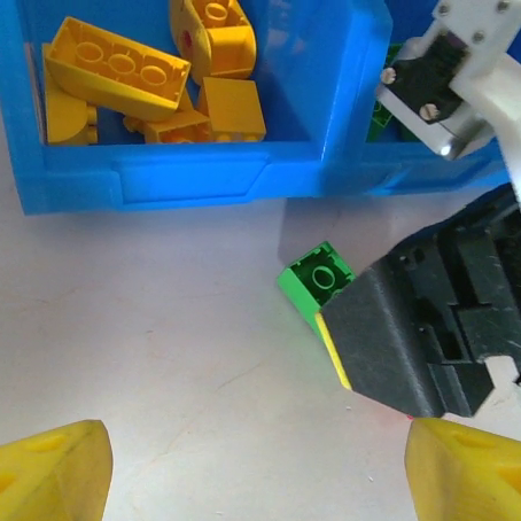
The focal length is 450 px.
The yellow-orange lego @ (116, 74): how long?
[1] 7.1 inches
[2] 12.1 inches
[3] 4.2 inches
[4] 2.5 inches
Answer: [4]
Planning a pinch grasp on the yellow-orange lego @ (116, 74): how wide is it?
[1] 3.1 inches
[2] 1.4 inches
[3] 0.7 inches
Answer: [2]
